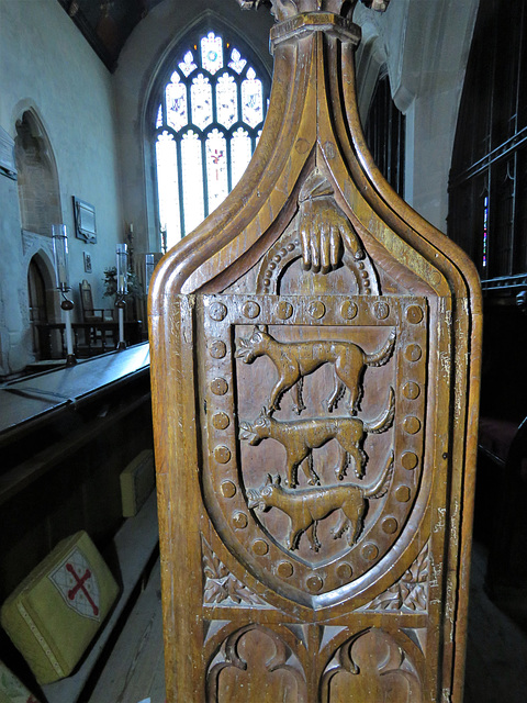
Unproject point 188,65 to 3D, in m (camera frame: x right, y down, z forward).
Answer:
(-1.38, -5.24, 7.73)

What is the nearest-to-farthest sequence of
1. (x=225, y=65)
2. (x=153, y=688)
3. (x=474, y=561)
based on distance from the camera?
(x=153, y=688) → (x=474, y=561) → (x=225, y=65)

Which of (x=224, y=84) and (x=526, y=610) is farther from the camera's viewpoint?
(x=224, y=84)

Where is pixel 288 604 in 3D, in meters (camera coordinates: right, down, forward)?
(0.04, 0.36, 0.60)

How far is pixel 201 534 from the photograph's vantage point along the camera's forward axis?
0.60m

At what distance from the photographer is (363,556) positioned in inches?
23.4

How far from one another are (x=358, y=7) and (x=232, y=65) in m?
4.98

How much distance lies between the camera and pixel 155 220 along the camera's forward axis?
8.00 m

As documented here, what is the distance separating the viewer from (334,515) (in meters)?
0.60

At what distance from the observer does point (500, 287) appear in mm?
2086

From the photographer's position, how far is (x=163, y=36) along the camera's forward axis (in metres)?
7.49

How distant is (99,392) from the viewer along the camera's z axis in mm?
1304

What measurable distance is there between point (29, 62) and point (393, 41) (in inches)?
177

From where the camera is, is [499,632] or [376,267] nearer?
[376,267]

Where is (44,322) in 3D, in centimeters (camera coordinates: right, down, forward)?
(-310, -41, 596)

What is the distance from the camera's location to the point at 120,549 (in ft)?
5.59

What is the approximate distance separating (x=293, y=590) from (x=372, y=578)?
4.5 inches

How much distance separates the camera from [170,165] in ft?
26.0

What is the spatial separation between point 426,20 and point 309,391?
3.08 meters

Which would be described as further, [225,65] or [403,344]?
[225,65]

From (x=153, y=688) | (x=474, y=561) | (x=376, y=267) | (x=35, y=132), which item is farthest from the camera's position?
(x=35, y=132)

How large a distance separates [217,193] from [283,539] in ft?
26.7

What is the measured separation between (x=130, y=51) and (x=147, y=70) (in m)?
0.45
